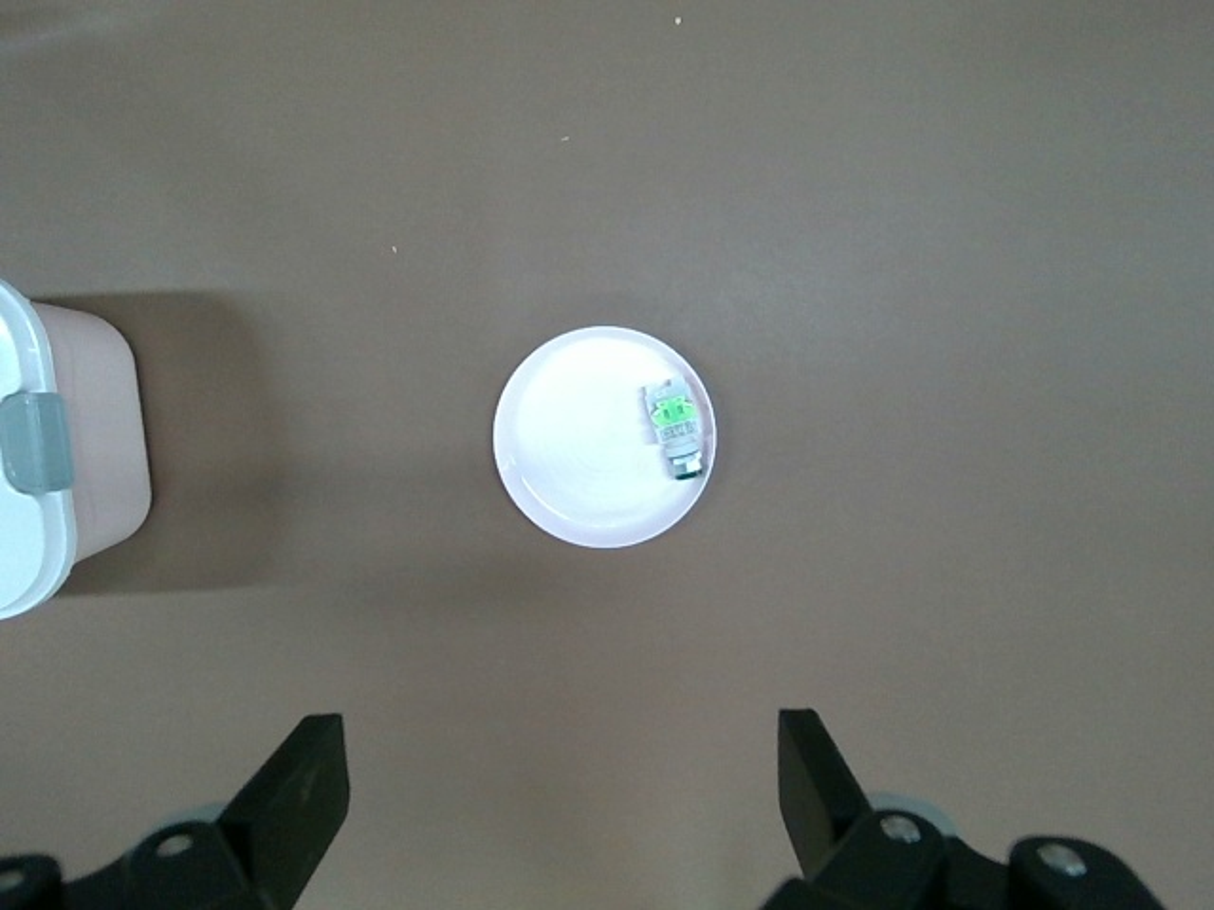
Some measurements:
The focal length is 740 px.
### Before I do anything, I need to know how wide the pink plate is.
From the image, the width of the pink plate is estimated at 18.4 cm.

